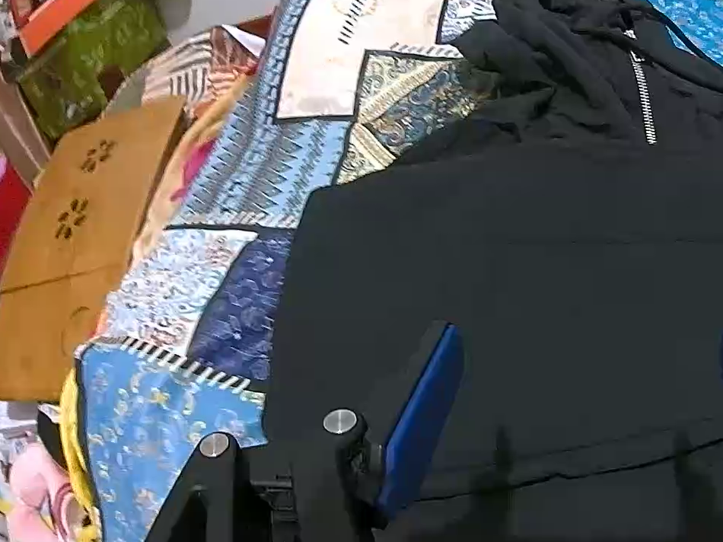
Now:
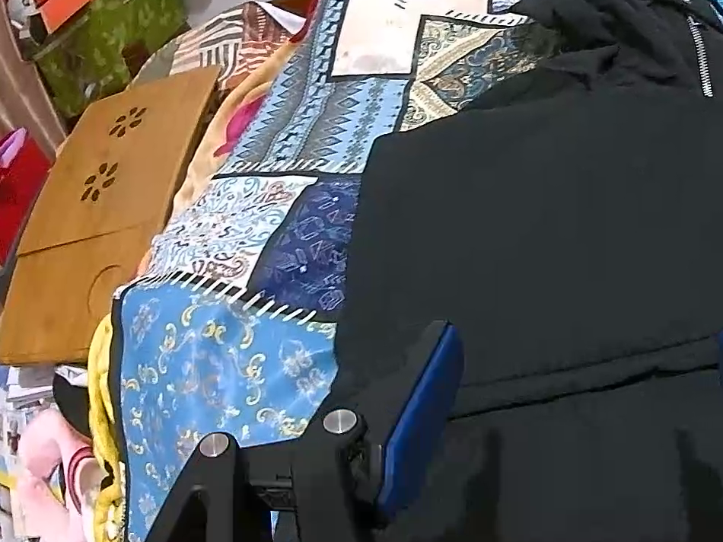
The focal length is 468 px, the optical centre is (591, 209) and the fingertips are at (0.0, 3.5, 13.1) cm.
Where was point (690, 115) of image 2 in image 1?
[626, 166]
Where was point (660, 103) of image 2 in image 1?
[593, 156]
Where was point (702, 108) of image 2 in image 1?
[640, 159]
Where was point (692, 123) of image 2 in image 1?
[631, 173]
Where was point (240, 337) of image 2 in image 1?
[183, 404]
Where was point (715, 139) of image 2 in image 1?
[658, 187]
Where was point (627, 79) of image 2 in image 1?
[557, 130]
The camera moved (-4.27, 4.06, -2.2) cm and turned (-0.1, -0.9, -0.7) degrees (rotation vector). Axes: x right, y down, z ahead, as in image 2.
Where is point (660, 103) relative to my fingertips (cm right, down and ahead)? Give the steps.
Same point in image 1: (593, 156)
Lens distortion: small
Corrected for the turn = (593, 156) rotated by (0.1, 0.9, 0.7) degrees = (601, 155)
Parallax in x = 601 - 660 = -59 px
Pixels from centre = 601 - 591 = 10 px
Depth = (focal length · move right - pixels from centre · move ahead) / parallax = (468 · (-4.27) - 10 · (-2.2)) / (-59) = (-1998.36 - (-22)) / (-59) = -1976.36 / (-59) = 33.5 cm
Right of the camera ≈ 5.1 cm
Down from the camera ≈ -7.7 cm
Offset = (right, down, depth) - fingertips = (5.1, -7.7, 33.5) - (0.0, 3.5, 13.1) = (5.1, -11.2, 20.4) cm
Would the fingertips close on that exact spot? no
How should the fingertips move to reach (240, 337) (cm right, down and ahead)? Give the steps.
Same point in image 1: (183, 404)
Lens distortion: too large to triangulate
Depth ≈ 21.1 cm
Right of the camera ≈ -20.7 cm
Down from the camera ≈ 7.6 cm
Offset = (right, down, depth) - fingertips = (-20.7, 7.6, 21.1) - (0.0, 3.5, 13.1) = (-20.7, 4.1, 8.0) cm
Would the fingertips close on that exact spot? no
